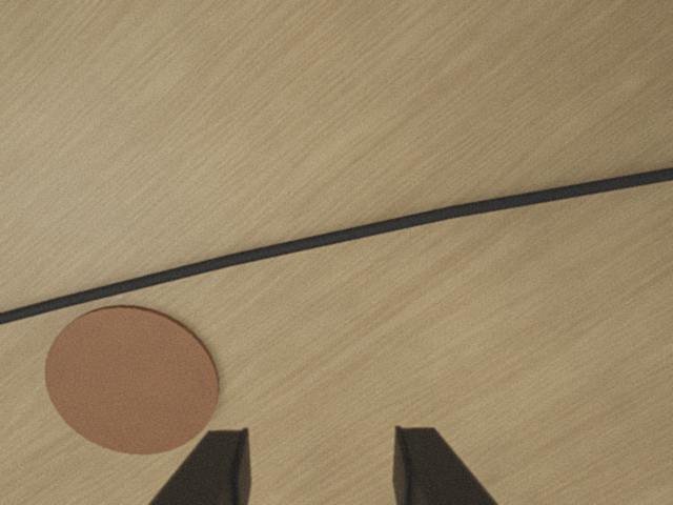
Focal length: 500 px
> Do you think the surface at [51, 172] or the surface at [349, 501] is closer to the camera?
The surface at [51, 172] sits closer.
> How far off is the surface at [483, 12] from whoever took this picture?
Around 22.5 centimetres.
> Find the distance between the surface at [635, 497] and the camera.
I'd estimate 31.8 centimetres.
> What is the depth value of the coaster at [131, 380]?
Roughly 28.0 centimetres from the viewpoint.
